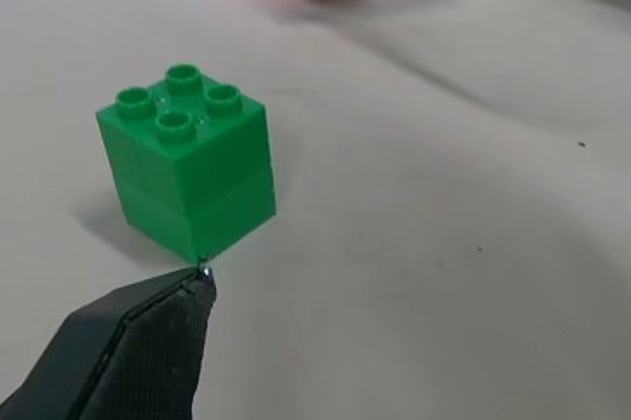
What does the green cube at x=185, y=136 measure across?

4.3 cm

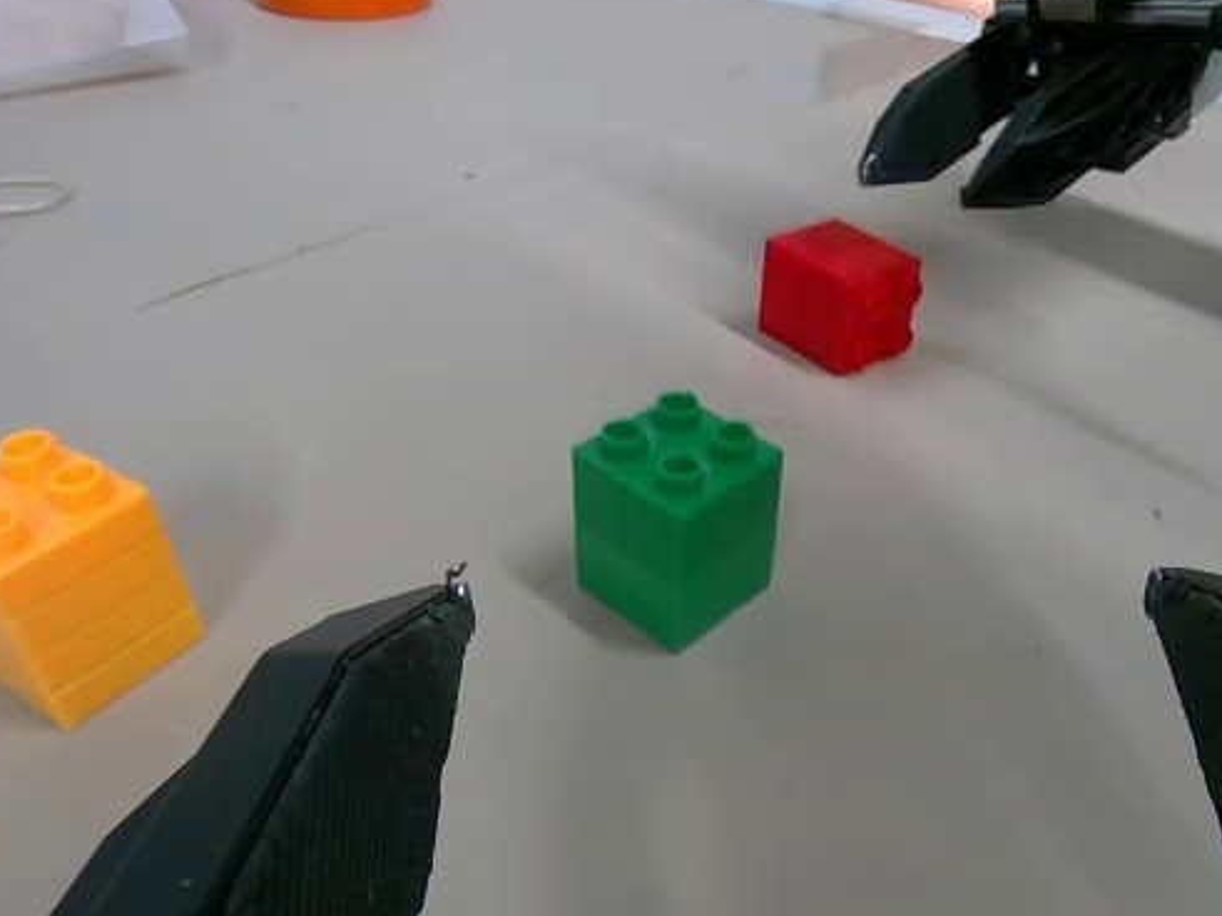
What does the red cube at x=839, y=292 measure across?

4.6 cm

